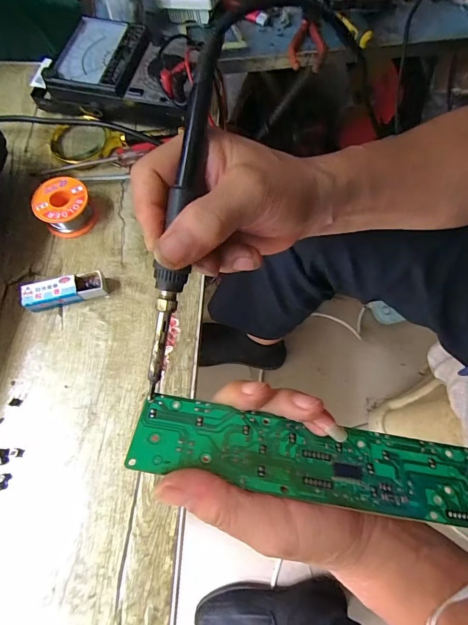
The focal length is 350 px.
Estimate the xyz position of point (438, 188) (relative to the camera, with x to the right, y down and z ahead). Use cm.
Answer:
(16.0, -9.7, 27.6)

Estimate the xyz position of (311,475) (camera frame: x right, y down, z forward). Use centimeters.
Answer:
(4.3, 9.1, 19.6)

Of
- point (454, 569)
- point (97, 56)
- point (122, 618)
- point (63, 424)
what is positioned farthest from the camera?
point (97, 56)

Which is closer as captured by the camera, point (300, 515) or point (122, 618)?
point (300, 515)

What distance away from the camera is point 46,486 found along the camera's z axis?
0.285 meters

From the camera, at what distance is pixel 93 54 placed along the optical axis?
407 mm

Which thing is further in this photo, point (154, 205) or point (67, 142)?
point (67, 142)

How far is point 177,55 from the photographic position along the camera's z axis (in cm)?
40.8

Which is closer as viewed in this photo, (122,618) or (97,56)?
(122,618)

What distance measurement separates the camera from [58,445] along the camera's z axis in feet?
0.969

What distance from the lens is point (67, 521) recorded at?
0.275 metres

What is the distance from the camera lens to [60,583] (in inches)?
10.35

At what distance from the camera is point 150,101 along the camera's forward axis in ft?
1.265

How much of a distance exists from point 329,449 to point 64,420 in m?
0.223

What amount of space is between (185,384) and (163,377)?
0.021m

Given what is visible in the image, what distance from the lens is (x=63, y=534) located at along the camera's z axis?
0.894ft

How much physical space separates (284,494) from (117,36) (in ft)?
1.658

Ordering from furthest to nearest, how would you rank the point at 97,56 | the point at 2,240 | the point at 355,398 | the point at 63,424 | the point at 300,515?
the point at 355,398, the point at 97,56, the point at 2,240, the point at 63,424, the point at 300,515

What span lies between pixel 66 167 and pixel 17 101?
0.144 meters

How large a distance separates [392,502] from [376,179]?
0.207 metres

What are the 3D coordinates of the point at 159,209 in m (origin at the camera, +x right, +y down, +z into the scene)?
(-0.043, -0.059, 0.203)

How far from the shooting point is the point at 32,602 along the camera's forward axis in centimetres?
25.9

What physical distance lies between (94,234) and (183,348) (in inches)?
6.19
